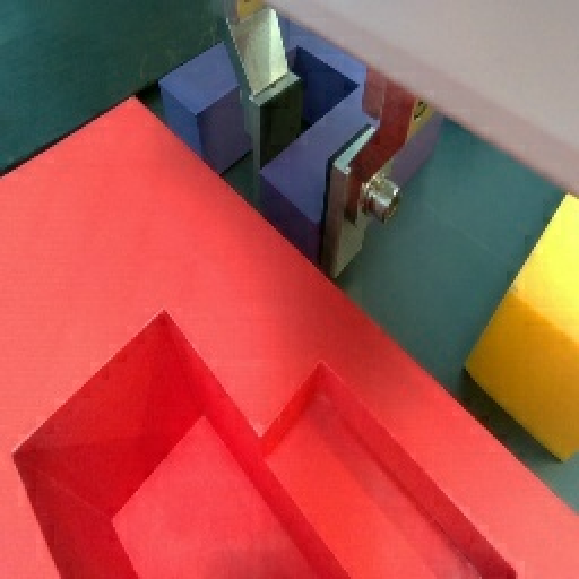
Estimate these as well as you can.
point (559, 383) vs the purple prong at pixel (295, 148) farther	the purple prong at pixel (295, 148)
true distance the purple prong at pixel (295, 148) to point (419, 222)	6.5 cm
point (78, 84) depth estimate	18.9 cm
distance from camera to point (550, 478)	11.2 cm
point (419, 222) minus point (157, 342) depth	8.2 cm
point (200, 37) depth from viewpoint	22.4 cm
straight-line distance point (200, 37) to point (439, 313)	19.1 cm
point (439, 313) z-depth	14.1 cm
